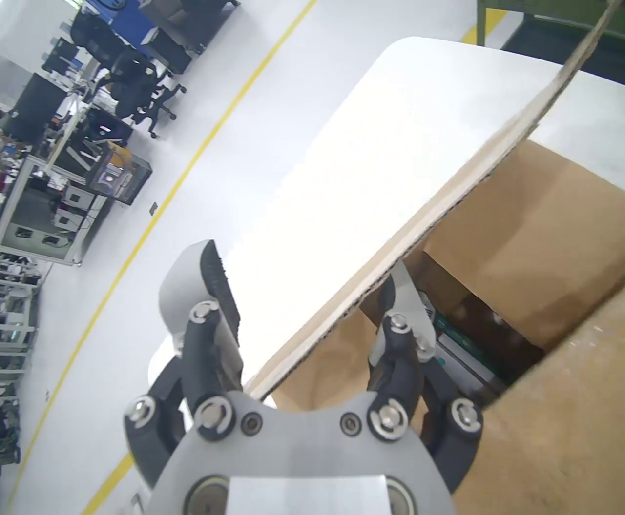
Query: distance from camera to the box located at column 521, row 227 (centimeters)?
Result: Around 16.9 cm
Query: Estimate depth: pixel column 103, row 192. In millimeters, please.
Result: Around 2340 mm
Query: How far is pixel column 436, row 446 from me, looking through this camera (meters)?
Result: Around 0.064 m
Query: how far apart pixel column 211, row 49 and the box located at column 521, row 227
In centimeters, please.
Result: Around 367.7 cm
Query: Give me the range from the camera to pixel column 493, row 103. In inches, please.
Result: Around 13.1 in
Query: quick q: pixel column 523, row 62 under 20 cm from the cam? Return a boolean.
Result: False
